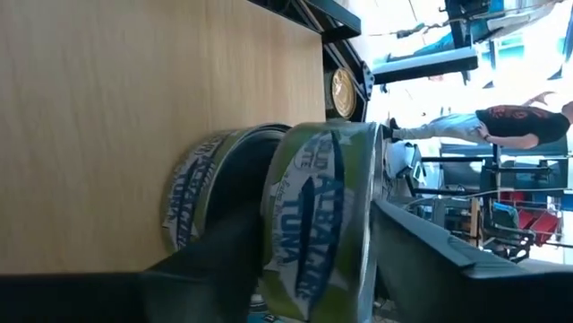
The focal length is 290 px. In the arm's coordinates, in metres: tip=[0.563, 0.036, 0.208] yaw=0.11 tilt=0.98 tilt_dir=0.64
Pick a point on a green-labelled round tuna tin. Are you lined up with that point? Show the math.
Green-labelled round tuna tin: at (318, 220)
Going straight down, the gripper lands at: (217, 203)
Error right in the image ≈ -0.019 m (measured parallel to the ground, though from here the point appears right of the landing spot)
Error up in the image ≈ -0.001 m
Image right, in the arm's axes = (cos(yaw), sin(yaw)) = (cos(0.11), sin(0.11)) = (0.994, 0.110)
Image up, in the arm's axes = (-sin(yaw), cos(yaw)) = (-0.110, 0.994)
Move = error right × image right + error up × image up = -0.019 × (0.994, 0.110) + (-0.001) × (-0.110, 0.994) = (-0.019, -0.003) m
Goal = tip + move = (0.563, 0.036) + (-0.019, -0.003) = (0.544, 0.033) m
Distance to move = √((-0.019)² + (-0.003)²) = 0.019 m
Lined up (within 0.02 m)? 0.019 < 0.02, so yes
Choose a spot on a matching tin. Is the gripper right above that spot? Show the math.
Matching tin: at (201, 193)
Going straight down, the gripper lands at: (217, 203)
Error right in the image ≈ -0.029 m
Error up in the image ≈ 0.006 m
Image right, in the arm's axes = (cos(yaw), sin(yaw)) = (cos(0.11), sin(0.11)) = (0.994, 0.110)
Image up, in the arm's axes = (-sin(yaw), cos(yaw)) = (-0.110, 0.994)
Move = error right × image right + error up × image up = -0.029 × (0.994, 0.110) + 0.006 × (-0.110, 0.994) = (-0.029, 0.003) m
Goal = tip + move = (0.563, 0.036) + (-0.029, 0.003) = (0.534, 0.039) m
Distance to move = √((-0.029)² + 0.003²) = 0.029 m
Lined up (within 0.02 m)? 0.029 ≥ 0.02, so no
